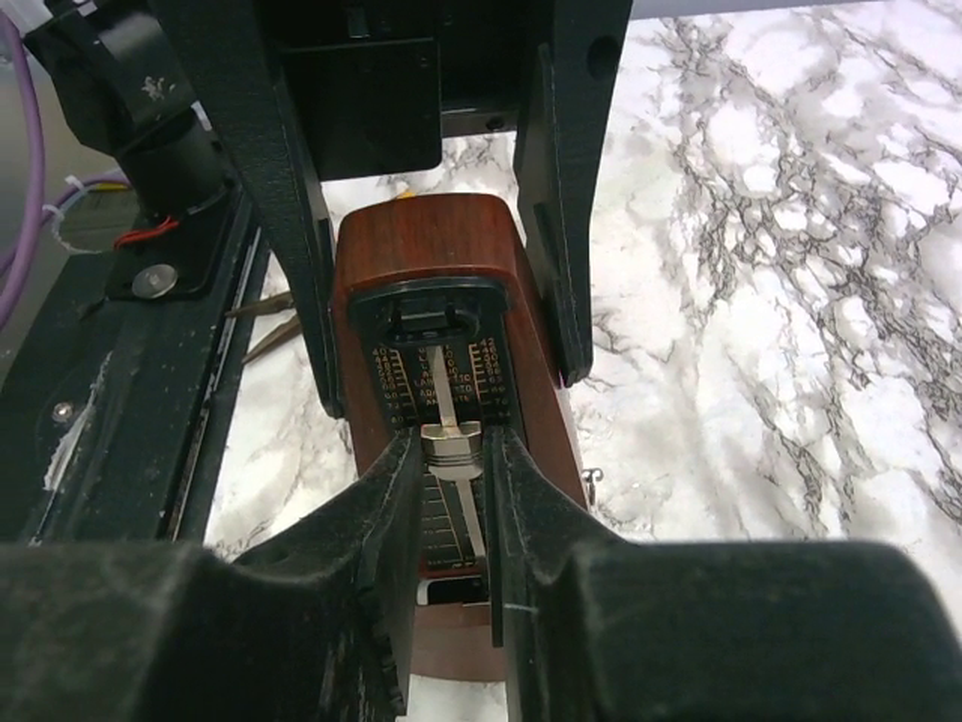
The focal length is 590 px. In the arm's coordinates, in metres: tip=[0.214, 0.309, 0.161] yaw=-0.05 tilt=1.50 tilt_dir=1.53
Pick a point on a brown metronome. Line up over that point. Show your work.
Brown metronome: at (439, 324)
Where the gripper would land: (462, 442)
Error right in the image ≈ -0.001 m
Error up in the image ≈ 0.006 m
Image right, in the arm's axes = (cos(yaw), sin(yaw)) = (cos(-0.05), sin(-0.05)) = (0.999, -0.050)
Image up, in the arm's axes = (-sin(yaw), cos(yaw)) = (0.050, 0.999)
Move = error right · image right + error up · image up = -0.001 · (0.999, -0.050) + 0.006 · (0.050, 0.999) = (-0.001, 0.006) m
Target = tip + move = (0.214, 0.309) + (-0.001, 0.006) = (0.213, 0.315) m
Length of the move = √((-0.001)² + 0.006²) = 0.006 m
Already lined up (within 0.02 m)? 0.006 < 0.02, so yes
